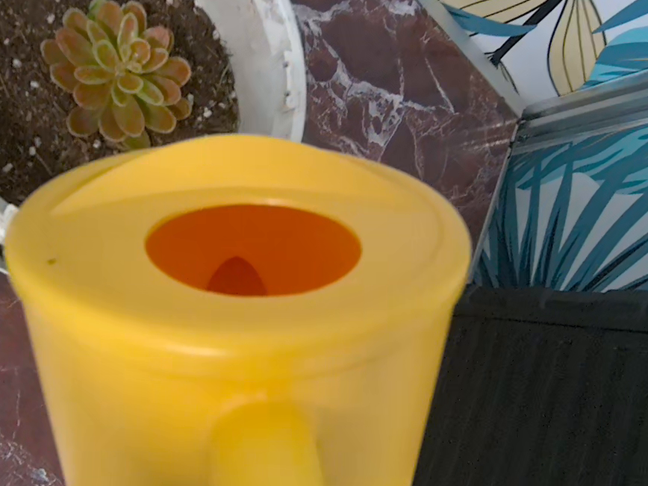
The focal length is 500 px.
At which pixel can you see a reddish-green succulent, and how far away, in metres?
(116, 73), 0.219 metres

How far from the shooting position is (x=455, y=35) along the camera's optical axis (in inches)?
22.04

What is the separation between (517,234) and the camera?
1.997 feet

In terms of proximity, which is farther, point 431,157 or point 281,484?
point 431,157

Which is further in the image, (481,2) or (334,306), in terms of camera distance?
(481,2)

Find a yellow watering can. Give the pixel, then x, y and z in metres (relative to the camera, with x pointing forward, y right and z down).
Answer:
[235, 337], at (0.069, -0.013, 0.012)

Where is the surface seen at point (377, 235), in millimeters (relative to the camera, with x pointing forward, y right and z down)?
(102, 10, -1)

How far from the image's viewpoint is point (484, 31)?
57.4 centimetres

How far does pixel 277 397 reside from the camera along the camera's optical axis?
73mm

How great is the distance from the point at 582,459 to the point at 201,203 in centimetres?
30.7

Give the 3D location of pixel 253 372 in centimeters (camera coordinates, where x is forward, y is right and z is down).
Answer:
(7.0, -1.0, 1.7)

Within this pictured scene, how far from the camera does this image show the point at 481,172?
0.559 metres

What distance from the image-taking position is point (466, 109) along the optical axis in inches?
21.52

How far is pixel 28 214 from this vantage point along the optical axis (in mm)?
95

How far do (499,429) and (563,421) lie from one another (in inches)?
1.74

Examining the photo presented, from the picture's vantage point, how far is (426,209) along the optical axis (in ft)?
0.375

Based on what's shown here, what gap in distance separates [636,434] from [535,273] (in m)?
0.273

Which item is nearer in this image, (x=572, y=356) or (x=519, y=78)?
(x=572, y=356)
